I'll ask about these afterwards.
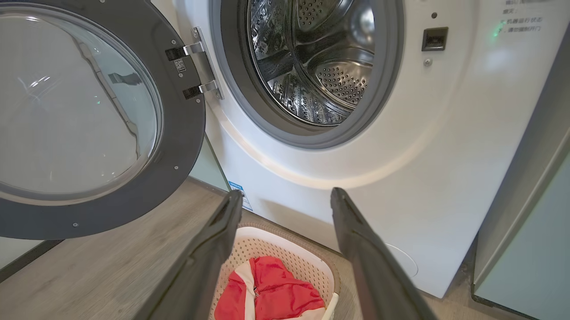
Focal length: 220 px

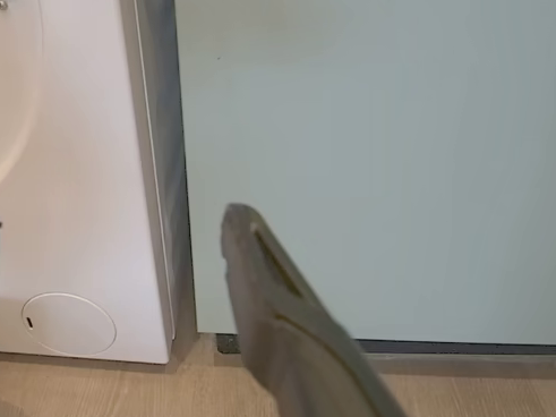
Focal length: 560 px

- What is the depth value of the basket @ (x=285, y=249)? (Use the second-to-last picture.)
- About 49.4cm.
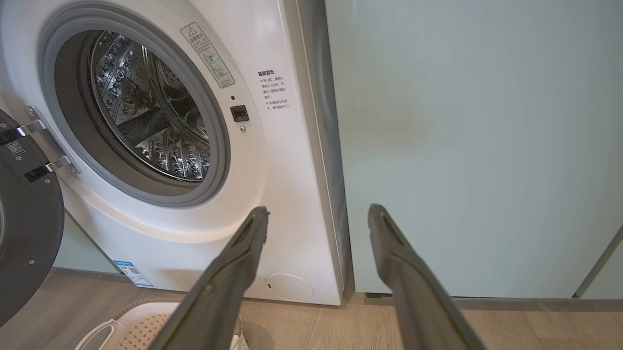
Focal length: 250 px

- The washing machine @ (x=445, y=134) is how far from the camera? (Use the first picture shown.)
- About 25.0cm.
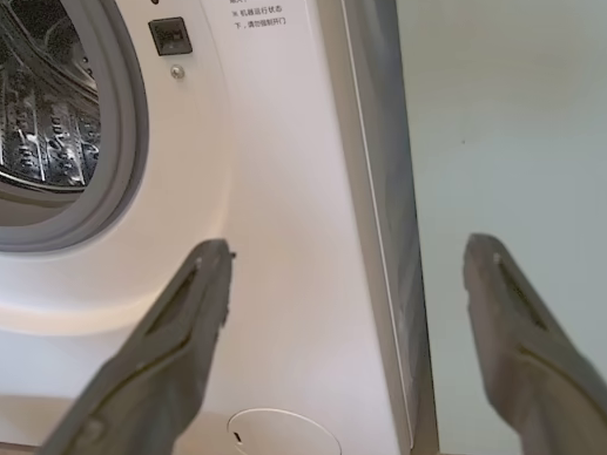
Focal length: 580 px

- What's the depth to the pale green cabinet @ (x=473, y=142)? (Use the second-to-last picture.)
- About 31.0cm.
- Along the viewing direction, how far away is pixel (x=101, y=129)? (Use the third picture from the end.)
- About 46.1cm.
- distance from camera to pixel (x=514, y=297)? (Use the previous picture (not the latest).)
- About 46.1cm.
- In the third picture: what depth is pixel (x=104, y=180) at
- About 49.5cm.
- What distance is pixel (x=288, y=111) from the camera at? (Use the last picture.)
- About 34.1cm.
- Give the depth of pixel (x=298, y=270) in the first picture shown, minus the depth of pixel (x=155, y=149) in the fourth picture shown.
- 8.6cm.
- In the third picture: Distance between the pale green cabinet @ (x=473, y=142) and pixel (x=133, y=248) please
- About 73.2cm.
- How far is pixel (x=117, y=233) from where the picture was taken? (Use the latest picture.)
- About 47.2cm.
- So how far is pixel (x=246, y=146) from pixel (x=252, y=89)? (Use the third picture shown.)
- About 10.1cm.
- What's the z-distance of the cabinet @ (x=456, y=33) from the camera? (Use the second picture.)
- About 44.5cm.
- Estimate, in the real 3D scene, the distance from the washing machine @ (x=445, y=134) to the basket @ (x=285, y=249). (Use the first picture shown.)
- About 38.4cm.
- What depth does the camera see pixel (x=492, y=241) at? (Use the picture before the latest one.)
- About 39.3cm.
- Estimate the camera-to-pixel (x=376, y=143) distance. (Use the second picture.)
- About 50.0cm.
